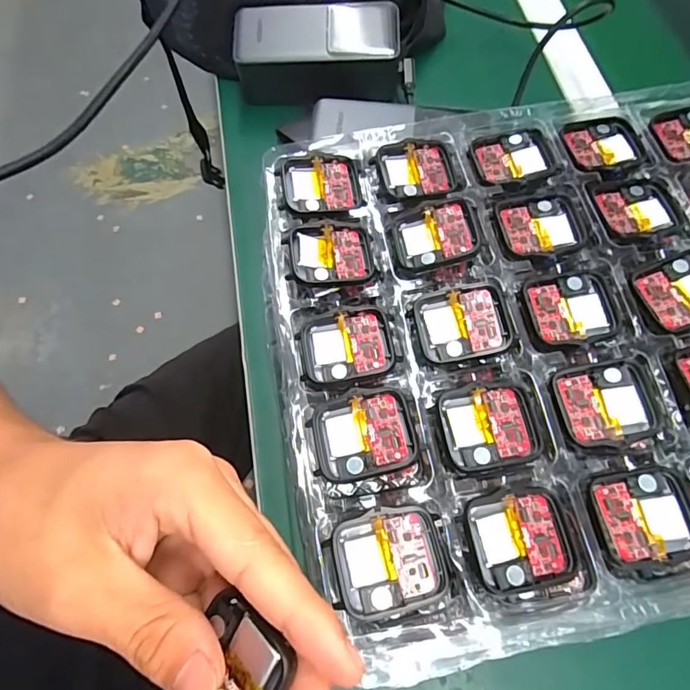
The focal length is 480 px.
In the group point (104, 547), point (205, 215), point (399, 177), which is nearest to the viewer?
point (104, 547)

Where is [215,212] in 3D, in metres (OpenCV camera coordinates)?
(-0.333, -0.341, 1.233)

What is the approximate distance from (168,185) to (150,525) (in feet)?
4.091

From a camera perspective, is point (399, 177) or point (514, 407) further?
point (399, 177)

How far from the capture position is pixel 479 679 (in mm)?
251

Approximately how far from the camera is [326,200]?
10.60 inches

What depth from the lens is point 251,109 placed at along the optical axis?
16.62 inches

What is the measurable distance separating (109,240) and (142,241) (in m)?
0.084

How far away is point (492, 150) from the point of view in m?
0.280

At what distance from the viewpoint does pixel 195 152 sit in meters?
1.310

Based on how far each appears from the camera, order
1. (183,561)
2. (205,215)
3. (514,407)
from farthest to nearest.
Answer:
(205,215) → (514,407) → (183,561)

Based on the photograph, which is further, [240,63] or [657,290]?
[240,63]

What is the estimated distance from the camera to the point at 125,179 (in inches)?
49.65

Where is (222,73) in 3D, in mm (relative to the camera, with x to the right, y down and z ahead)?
(-112, -247, 436)

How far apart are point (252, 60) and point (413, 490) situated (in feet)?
1.153

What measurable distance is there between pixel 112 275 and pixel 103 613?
1.214 meters

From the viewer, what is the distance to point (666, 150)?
28.3 centimetres

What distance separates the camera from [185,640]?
15.0cm

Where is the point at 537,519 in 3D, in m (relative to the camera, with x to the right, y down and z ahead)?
(0.081, 0.073, 0.202)

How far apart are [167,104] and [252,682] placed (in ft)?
4.961

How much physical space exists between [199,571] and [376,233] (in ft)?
0.606

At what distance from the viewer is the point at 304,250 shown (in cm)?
25.4
